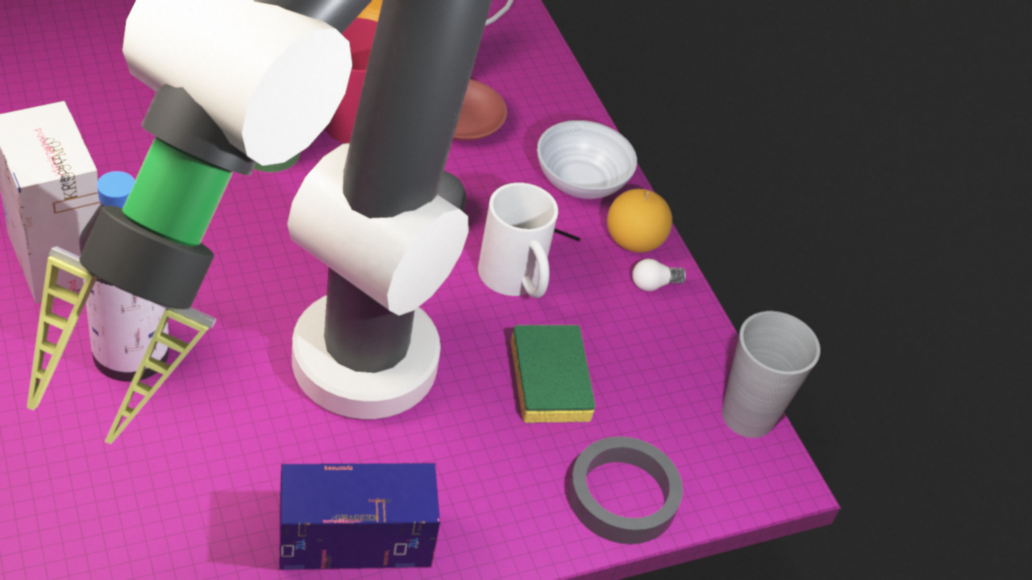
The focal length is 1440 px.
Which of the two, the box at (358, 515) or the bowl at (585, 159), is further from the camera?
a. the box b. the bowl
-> b.
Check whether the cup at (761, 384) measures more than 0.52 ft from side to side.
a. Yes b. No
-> b.
